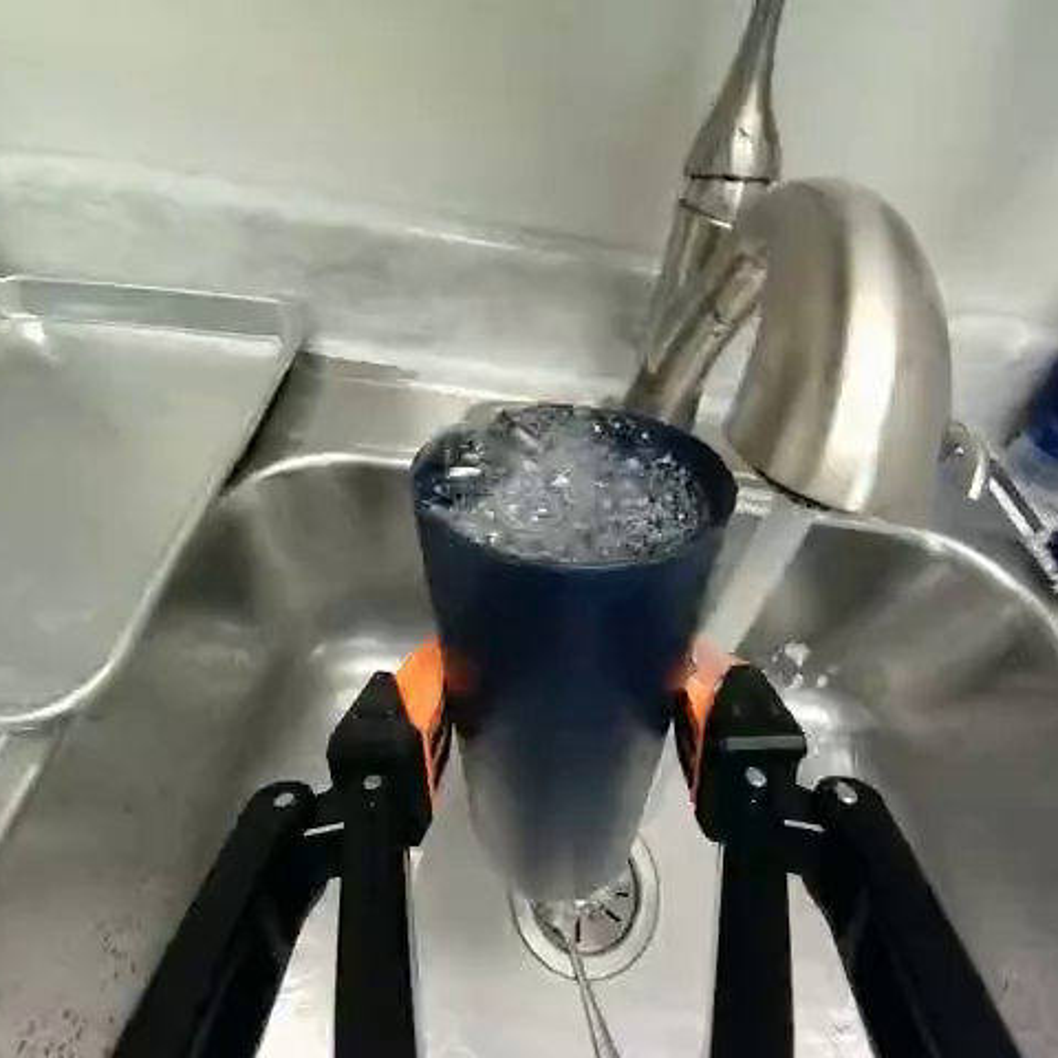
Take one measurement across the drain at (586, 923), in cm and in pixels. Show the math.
True span: about 10.2 cm
Edge pixels: (529, 948), (658, 894)
Apparent span = sqrt((658 - 529)^2 + (948 - 894)^2) = 140 px
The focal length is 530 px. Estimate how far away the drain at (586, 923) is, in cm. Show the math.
Depth = focal length * true span / apparent span = 530 * 10.2 / 140 = 38.6 cm
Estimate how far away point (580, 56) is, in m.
0.304
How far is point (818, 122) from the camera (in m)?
0.323
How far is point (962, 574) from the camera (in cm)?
37.3
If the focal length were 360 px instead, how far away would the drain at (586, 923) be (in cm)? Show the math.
Depth = focal length * true span / apparent span = 360 * 10.2 / 140 = 26.2 cm
